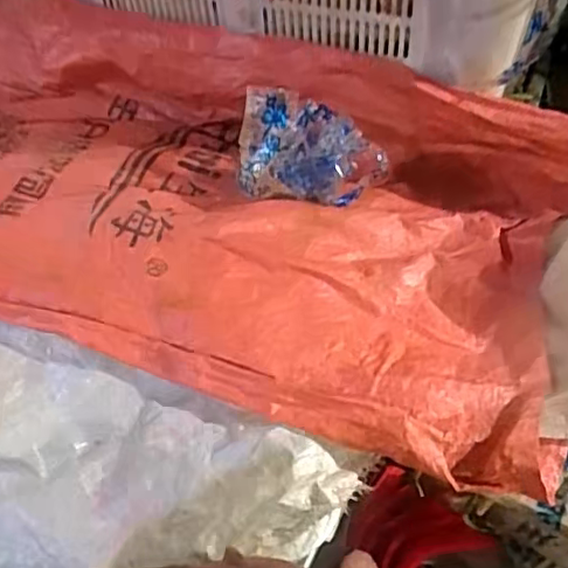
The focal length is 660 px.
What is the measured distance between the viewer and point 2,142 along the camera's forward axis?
0.805 metres

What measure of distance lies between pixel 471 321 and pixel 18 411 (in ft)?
1.509

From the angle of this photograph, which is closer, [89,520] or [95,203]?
[89,520]

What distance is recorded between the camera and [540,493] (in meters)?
0.525

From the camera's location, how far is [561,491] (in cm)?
59.1

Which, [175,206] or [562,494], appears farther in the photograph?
[175,206]

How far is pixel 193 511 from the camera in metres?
0.539

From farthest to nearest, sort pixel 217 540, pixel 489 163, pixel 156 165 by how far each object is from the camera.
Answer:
pixel 489 163, pixel 156 165, pixel 217 540

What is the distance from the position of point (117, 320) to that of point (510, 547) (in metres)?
0.463

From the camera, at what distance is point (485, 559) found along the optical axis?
2.501ft

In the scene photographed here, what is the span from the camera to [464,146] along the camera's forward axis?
2.694 ft

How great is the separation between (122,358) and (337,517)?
24.2cm

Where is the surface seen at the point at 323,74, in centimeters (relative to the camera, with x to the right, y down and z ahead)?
(4.3, -23.9, 76.8)

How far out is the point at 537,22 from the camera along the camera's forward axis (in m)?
0.647

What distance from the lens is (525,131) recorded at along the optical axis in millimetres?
759

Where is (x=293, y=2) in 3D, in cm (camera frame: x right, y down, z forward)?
(1.0, -33.3, 79.9)

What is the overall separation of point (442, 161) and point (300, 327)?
0.357 m

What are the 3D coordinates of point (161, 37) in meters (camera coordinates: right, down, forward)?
(-0.150, -0.298, 0.805)

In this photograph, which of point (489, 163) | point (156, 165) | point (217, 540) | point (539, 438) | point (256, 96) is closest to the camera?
point (217, 540)

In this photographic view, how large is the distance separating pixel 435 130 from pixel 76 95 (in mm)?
447

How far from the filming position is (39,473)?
0.580 m

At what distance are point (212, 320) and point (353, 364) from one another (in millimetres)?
138

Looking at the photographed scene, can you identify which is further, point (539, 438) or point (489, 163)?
point (489, 163)
